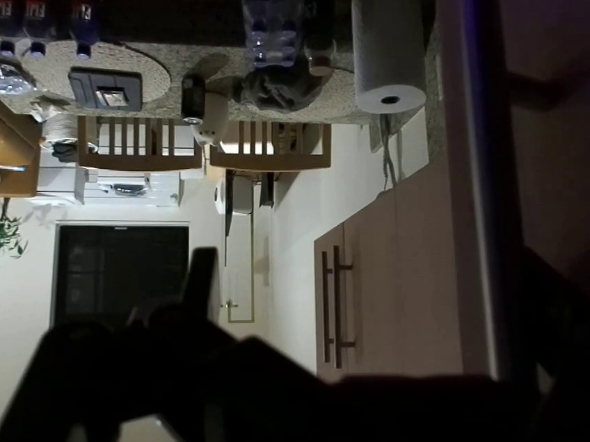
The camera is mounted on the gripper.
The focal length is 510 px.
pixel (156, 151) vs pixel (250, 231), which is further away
pixel (250, 231)
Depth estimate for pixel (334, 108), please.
approximately 5.3 feet
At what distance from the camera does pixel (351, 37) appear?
approximately 4.0 feet
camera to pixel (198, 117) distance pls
approximately 4.5 feet
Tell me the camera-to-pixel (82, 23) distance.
approximately 3.7 feet
